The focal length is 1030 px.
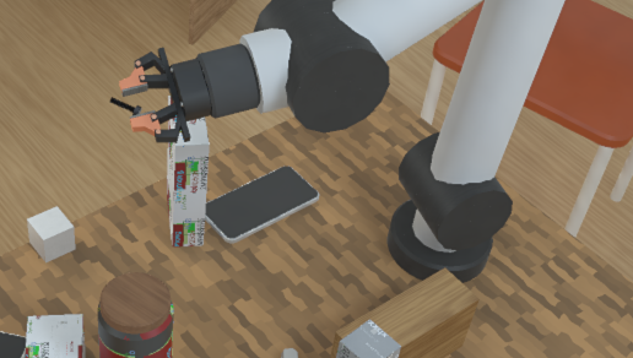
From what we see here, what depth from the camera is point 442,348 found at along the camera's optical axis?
3.875 ft

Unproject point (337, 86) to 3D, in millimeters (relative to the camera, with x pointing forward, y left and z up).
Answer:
(964, -20, 86)

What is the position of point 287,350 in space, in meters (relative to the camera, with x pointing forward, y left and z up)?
(1.169, 0.033, -0.194)

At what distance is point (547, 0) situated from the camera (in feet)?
3.389

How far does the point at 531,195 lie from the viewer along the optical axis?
252.4 centimetres

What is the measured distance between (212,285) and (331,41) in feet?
1.359

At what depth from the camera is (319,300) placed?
1243 millimetres

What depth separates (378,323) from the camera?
111.8 centimetres

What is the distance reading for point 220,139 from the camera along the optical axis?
2.538 metres

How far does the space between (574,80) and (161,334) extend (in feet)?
4.350

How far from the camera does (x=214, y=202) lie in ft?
4.360

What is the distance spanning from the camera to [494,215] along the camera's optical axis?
4.035ft

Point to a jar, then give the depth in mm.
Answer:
[135, 341], 1008 mm
